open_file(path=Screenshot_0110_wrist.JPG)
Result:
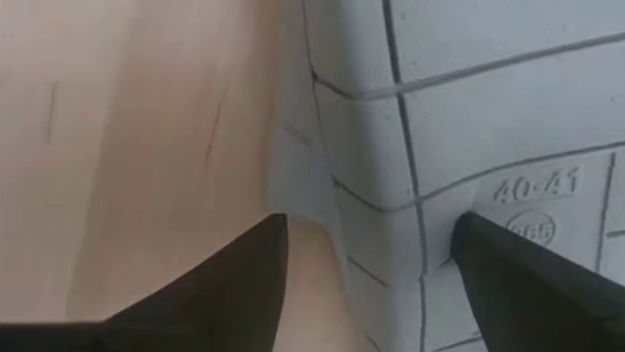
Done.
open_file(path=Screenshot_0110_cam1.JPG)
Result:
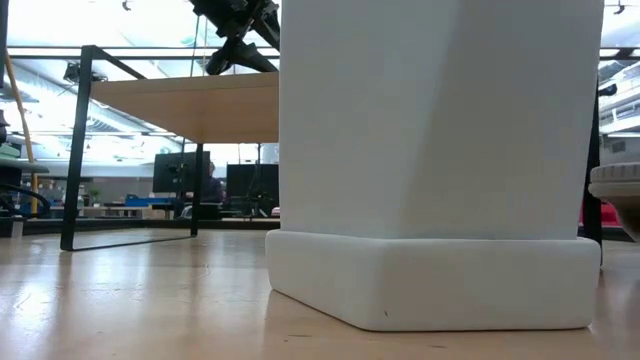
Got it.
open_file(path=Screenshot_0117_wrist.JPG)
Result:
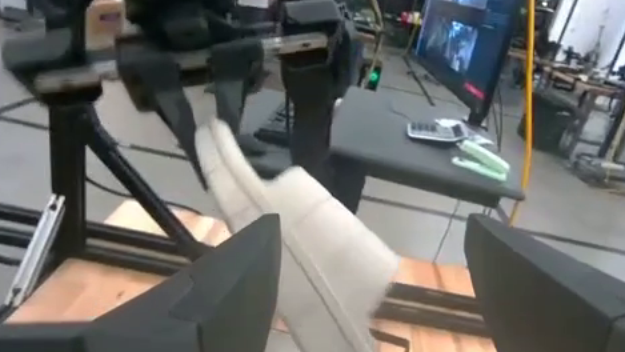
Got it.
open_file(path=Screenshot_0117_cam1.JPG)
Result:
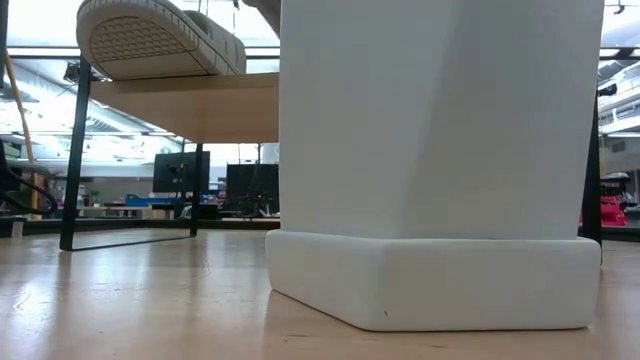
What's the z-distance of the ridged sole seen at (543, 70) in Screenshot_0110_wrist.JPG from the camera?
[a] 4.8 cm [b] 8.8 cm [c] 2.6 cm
[b] 8.8 cm
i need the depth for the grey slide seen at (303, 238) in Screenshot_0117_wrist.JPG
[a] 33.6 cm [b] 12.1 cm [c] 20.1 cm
[c] 20.1 cm
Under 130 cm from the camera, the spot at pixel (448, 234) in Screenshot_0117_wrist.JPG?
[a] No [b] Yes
[a] No
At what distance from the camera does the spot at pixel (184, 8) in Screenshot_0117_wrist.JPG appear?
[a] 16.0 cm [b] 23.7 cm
[b] 23.7 cm
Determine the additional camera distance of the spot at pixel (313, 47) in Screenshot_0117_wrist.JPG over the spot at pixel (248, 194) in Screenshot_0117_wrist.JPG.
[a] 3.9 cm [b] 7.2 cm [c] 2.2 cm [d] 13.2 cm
[b] 7.2 cm
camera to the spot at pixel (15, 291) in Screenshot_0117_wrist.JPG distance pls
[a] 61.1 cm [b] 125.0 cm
[a] 61.1 cm
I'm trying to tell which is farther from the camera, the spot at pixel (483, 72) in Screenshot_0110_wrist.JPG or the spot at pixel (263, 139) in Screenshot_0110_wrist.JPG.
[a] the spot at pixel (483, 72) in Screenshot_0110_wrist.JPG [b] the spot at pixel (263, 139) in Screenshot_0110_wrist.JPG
[b] the spot at pixel (263, 139) in Screenshot_0110_wrist.JPG
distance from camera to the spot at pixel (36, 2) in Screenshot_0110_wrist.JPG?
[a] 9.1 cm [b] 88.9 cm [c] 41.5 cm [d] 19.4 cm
[a] 9.1 cm
